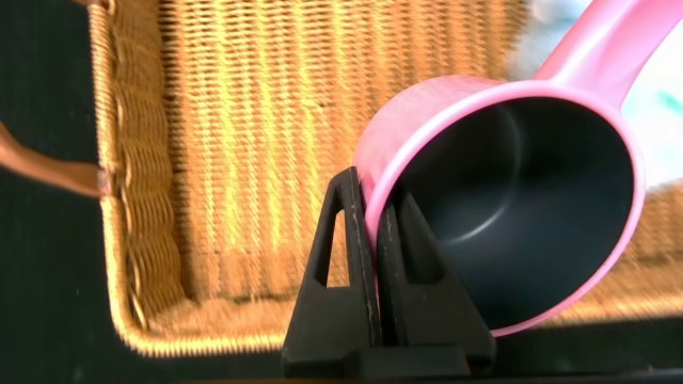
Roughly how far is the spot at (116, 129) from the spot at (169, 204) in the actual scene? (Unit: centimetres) 6.3 centimetres.
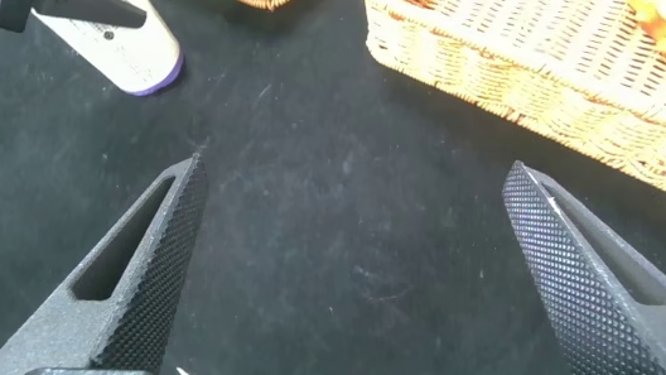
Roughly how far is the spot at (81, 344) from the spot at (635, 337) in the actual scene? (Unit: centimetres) 9.5 centimetres.
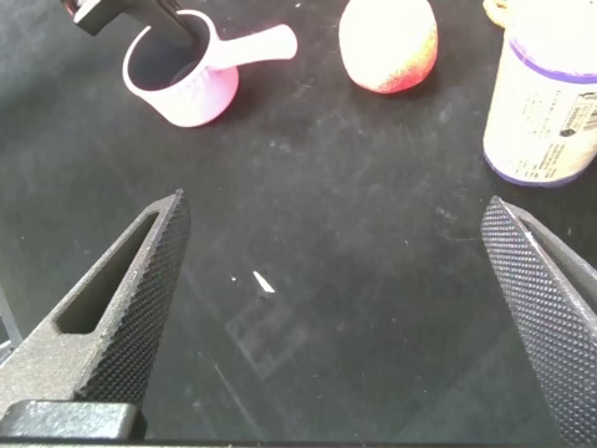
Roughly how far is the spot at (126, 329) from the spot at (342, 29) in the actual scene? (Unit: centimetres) 27.0 centimetres.
